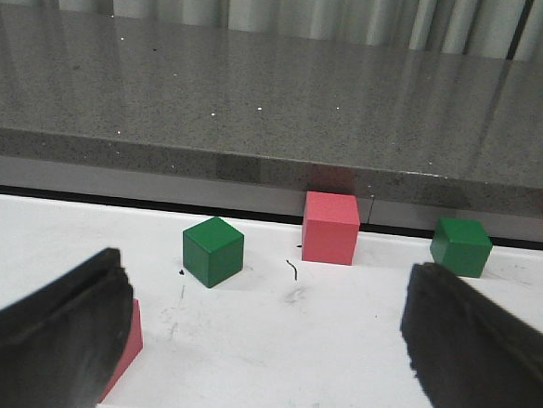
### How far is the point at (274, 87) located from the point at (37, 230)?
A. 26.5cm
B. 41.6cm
B

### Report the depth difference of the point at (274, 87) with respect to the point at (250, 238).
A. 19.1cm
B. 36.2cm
A

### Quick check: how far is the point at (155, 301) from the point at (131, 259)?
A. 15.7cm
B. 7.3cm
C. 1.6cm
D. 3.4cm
B

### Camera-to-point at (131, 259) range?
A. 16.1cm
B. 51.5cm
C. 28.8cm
B

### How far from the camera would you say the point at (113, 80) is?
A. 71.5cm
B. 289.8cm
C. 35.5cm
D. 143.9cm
A

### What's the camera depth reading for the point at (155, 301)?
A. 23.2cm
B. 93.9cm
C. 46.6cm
C

